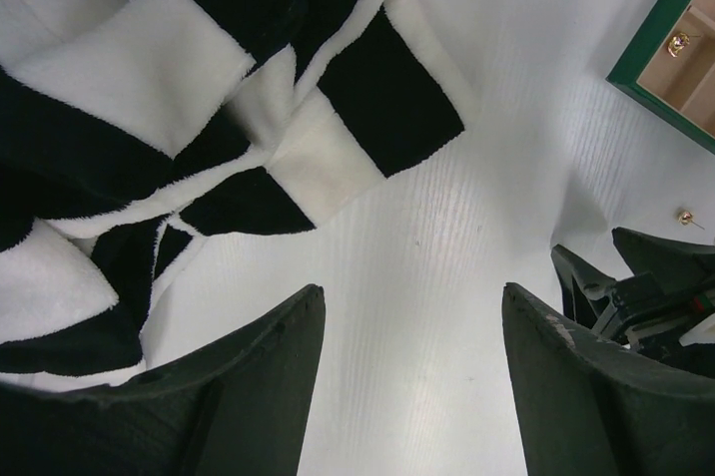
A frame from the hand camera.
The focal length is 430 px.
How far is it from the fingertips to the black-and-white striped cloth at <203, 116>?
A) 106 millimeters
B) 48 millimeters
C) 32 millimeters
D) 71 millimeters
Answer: A) 106 millimeters
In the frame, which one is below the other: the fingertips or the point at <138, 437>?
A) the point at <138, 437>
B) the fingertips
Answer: A) the point at <138, 437>
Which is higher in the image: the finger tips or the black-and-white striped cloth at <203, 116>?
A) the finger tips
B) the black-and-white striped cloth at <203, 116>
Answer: B) the black-and-white striped cloth at <203, 116>
